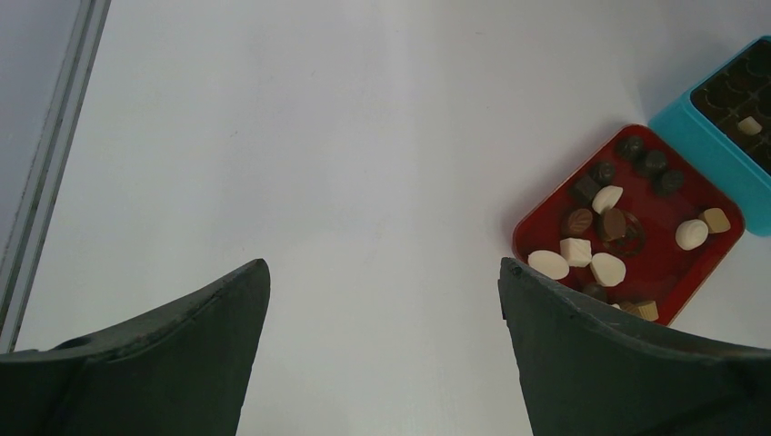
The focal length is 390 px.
- Looking at this image, if the gripper moves 20 cm forward, will the fingertips travel beyond the red tray at (667, 270)? (yes/no)
= yes
- Please state how far the red tray at (667, 270) has to travel left/right, up/down and forward/back, in directions relative to the camera, to get to the chocolate at (579, 218). Measure in centimetres. No need to be exact.
= 10 to the left, then 5 up, then 1 back
